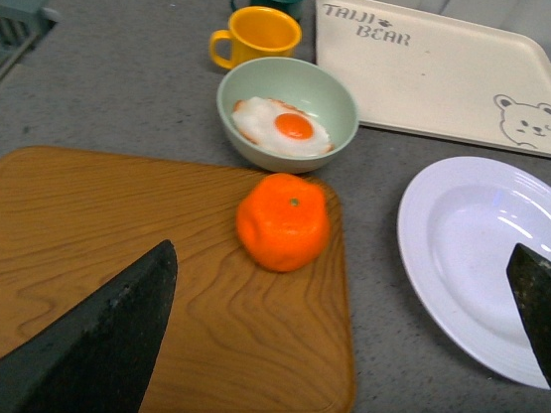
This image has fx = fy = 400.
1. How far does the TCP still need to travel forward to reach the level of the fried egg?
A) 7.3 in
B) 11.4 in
B
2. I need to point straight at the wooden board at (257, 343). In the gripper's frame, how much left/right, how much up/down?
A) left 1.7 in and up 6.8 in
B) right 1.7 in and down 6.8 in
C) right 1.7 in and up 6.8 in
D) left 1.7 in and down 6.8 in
D
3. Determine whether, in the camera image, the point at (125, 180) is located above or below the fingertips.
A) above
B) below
A
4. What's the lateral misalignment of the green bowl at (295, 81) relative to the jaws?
left 0.7 in
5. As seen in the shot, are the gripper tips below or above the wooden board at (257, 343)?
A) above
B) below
A
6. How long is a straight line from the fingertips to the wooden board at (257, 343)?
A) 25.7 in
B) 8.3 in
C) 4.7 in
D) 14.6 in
B
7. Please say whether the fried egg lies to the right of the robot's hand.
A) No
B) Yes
A
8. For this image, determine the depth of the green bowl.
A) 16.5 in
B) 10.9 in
A
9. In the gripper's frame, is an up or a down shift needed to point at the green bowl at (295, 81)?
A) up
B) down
B
